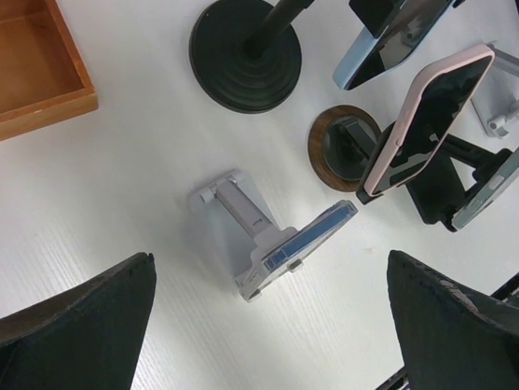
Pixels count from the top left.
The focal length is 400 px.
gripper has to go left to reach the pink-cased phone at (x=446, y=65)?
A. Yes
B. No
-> B
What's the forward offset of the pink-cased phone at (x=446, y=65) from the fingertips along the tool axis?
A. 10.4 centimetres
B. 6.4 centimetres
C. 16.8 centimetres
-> C
